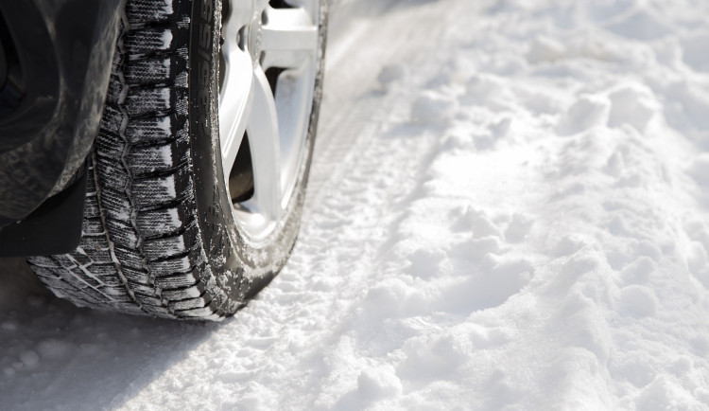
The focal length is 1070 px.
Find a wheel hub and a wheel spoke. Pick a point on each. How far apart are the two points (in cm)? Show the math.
Wheel hub: pixel (255, 37), depth ≈ 116.6 cm
Wheel spoke: pixel (264, 150), depth ≈ 122.6 cm
Gap across the image ≈ 12.0 cm
Depth gap = 122.6 - 116.6 = 6.0 cm
Distance = sqrt(gap across the image^2 + depth gap^2) = sqrt(12.0^2 + 6.0^2) = 13.4 cm
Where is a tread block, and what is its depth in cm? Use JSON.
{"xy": [156, 129], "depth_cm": 95.5}
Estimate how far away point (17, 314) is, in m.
1.161
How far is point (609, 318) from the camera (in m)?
1.106
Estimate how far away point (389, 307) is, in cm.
116.1
